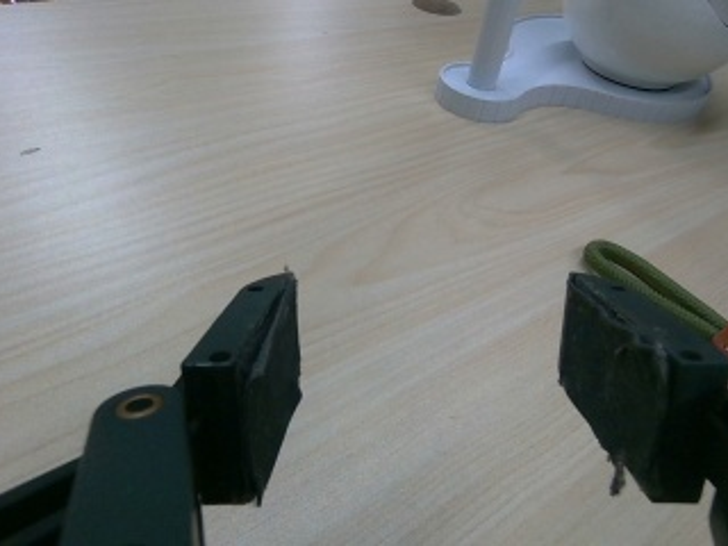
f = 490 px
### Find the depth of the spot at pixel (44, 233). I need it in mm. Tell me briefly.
That's 203 mm.

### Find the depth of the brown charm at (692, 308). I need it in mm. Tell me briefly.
That's 205 mm.

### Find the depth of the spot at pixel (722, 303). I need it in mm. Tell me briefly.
That's 219 mm.

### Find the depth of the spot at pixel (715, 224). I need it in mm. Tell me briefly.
That's 264 mm.

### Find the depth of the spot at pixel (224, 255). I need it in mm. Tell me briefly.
That's 206 mm.

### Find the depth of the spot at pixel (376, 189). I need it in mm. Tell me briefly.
That's 250 mm.

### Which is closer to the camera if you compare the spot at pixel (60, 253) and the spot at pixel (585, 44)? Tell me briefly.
The spot at pixel (60, 253), it seems.

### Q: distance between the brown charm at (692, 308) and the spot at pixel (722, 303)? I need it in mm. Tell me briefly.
Just about 28 mm.

